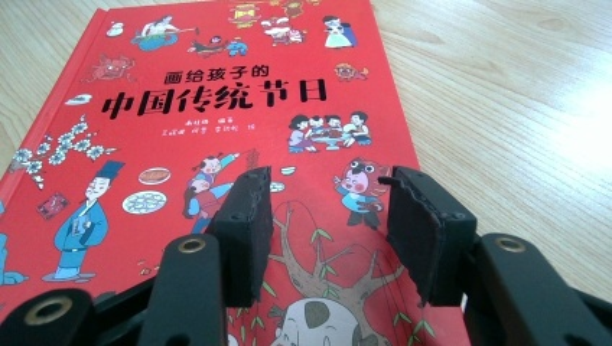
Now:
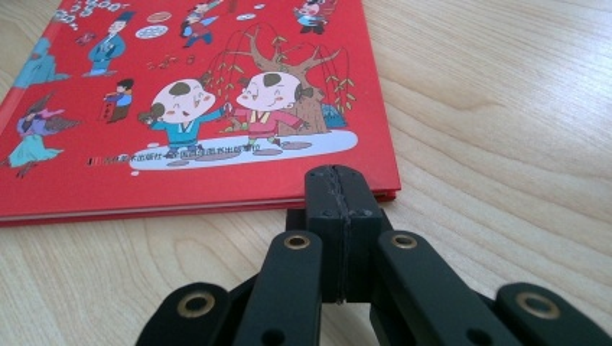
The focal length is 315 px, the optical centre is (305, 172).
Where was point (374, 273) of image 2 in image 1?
on the gripper
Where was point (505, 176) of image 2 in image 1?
out of view
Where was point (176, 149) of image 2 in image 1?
out of view
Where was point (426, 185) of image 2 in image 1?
out of view
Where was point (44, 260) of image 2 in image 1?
out of view
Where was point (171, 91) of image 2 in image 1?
hidden
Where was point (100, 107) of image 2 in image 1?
hidden
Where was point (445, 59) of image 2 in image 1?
hidden
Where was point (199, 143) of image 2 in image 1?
out of view
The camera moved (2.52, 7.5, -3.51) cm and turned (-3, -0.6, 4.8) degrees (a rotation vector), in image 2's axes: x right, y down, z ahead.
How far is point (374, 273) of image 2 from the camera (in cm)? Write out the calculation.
Match in image 1: it moves with the camera, so can't triangulate
Depth by eye ≈ 7.2 cm
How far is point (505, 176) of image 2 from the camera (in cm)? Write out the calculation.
Match in image 1: out of view, so can't triangulate
Depth by eye ≈ 11.6 cm
